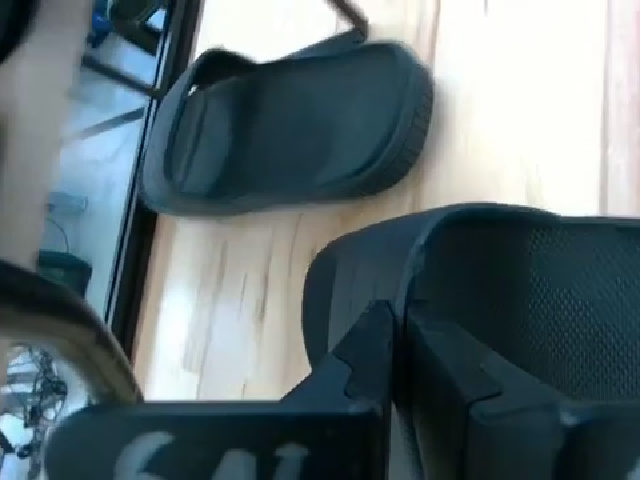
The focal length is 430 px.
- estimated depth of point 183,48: 389 millimeters
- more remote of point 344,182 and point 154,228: point 154,228
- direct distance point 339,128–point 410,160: 38 millimeters
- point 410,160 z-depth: 196 millimeters
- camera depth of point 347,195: 210 millimeters
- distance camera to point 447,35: 208 millimeters
